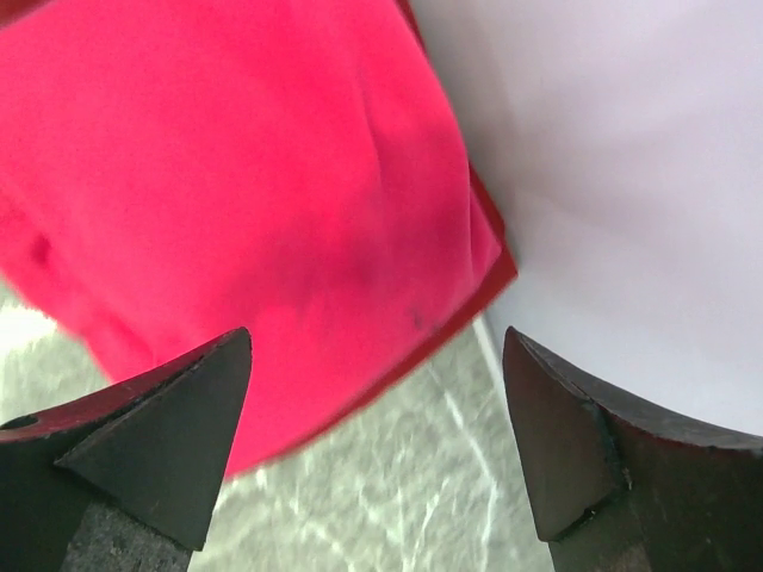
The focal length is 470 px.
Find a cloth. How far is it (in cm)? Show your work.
Location: (221, 166)
Endpoints: (24, 295), (444, 96)
Span in the image = √((444 - 24)² + (295 - 96)²) = 465 px
True span ≈ 21.9 cm
Depth = focal length × true span / span in the image = 470 × 21.9 / 465 = 22.1 cm
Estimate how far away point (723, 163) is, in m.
0.172
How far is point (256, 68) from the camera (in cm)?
21.4
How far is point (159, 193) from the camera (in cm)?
20.0
